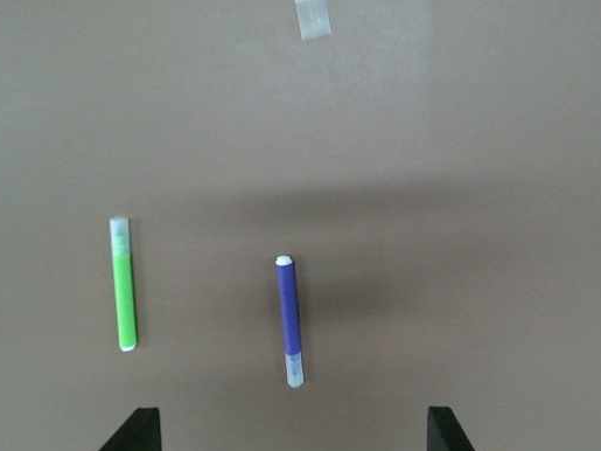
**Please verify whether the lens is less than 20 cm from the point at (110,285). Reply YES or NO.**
NO

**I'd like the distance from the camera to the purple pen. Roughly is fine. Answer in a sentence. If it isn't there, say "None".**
The purple pen sits about 42 cm away.

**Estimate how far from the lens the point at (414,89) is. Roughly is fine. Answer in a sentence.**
The camera is 37 cm from the point at (414,89).

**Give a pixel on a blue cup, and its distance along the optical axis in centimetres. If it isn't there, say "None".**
None

